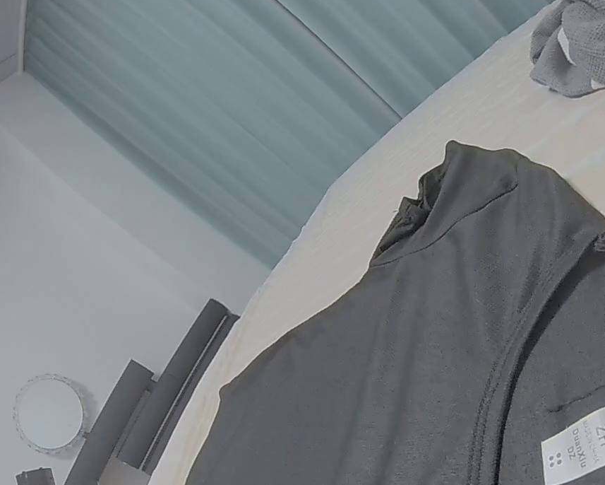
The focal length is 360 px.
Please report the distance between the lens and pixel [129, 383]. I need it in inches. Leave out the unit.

87.1

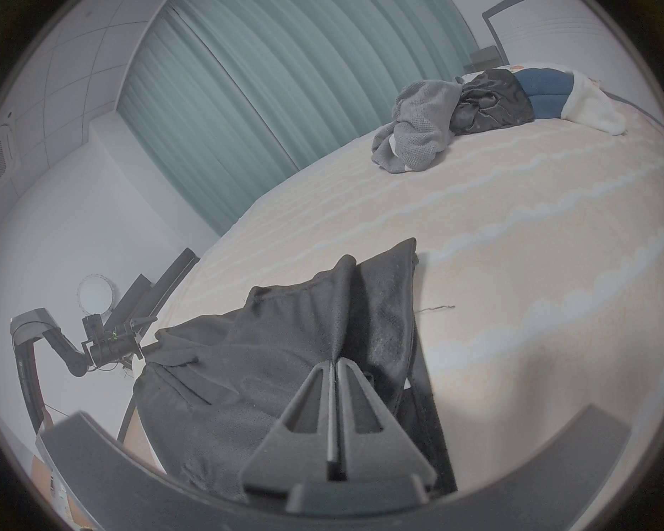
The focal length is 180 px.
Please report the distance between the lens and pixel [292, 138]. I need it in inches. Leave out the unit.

51.5

